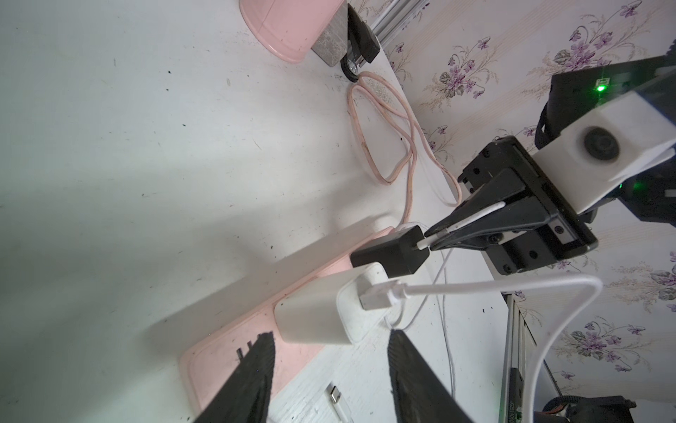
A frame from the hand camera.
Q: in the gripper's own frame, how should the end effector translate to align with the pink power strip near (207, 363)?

Adjust 6.3 cm left and 3.0 cm down.

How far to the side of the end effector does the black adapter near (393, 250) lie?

4.5 cm right or so.

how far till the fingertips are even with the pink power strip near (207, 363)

About 1.0 cm along the axis.

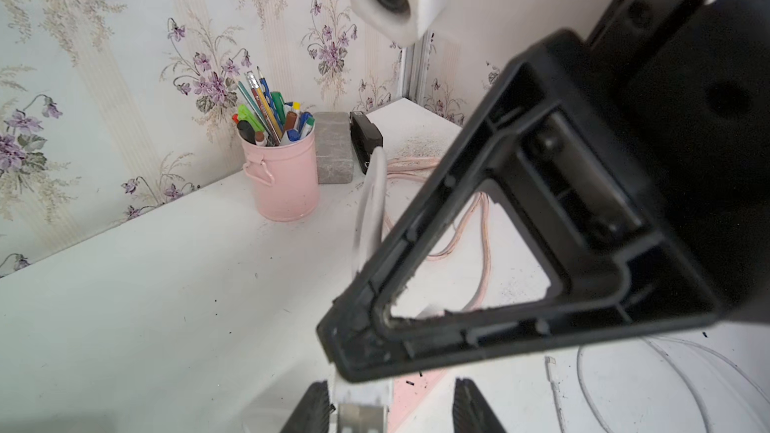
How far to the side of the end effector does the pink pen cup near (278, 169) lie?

14.2 cm left or so.

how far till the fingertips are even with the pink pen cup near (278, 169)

About 32.5 cm along the axis.

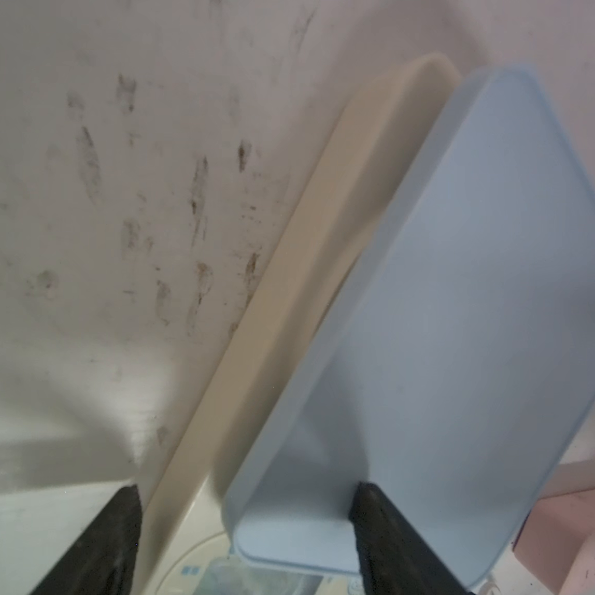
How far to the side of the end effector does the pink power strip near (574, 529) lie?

17.9 cm right or so.

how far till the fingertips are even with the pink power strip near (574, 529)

About 5.7 cm along the axis.

